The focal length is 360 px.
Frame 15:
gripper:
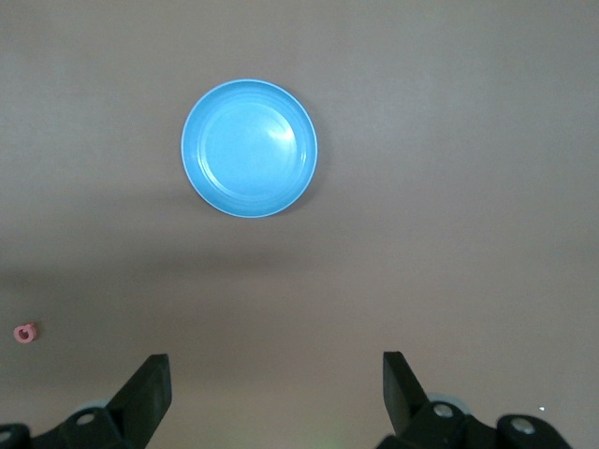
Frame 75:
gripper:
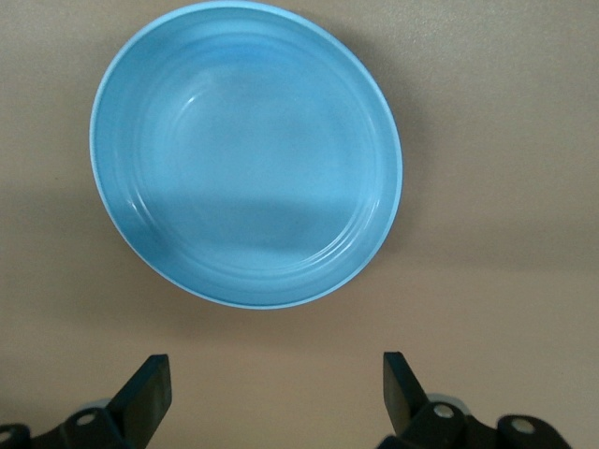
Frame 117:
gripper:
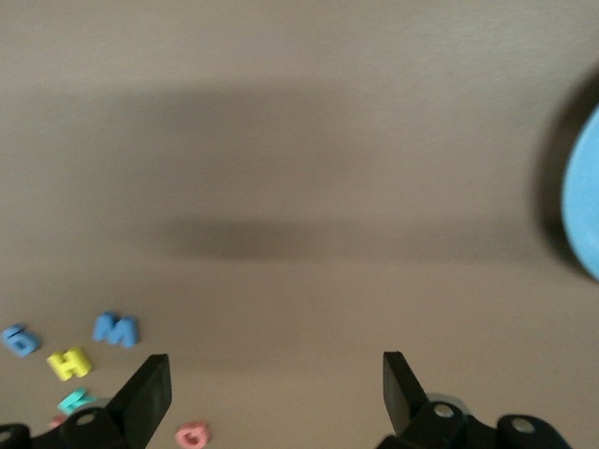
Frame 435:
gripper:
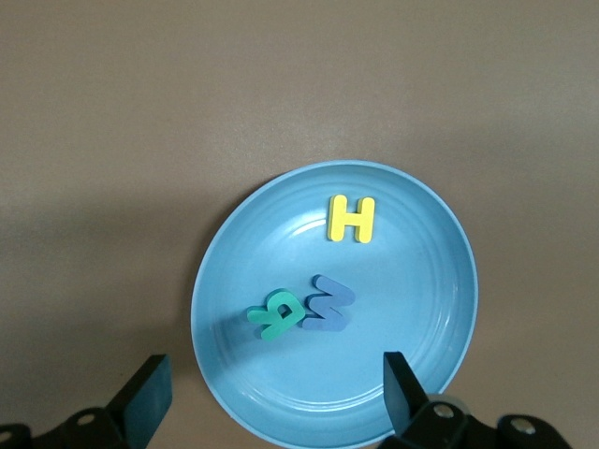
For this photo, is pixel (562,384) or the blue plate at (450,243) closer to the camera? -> The blue plate at (450,243)
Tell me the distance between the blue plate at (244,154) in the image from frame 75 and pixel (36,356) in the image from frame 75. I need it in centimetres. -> 31.4 centimeters
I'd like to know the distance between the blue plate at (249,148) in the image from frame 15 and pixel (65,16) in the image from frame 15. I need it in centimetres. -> 31.9 centimeters
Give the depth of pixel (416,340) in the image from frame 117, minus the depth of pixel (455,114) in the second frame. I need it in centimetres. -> 10.3 centimeters
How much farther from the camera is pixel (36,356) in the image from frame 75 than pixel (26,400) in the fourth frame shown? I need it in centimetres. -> 13.8 centimeters
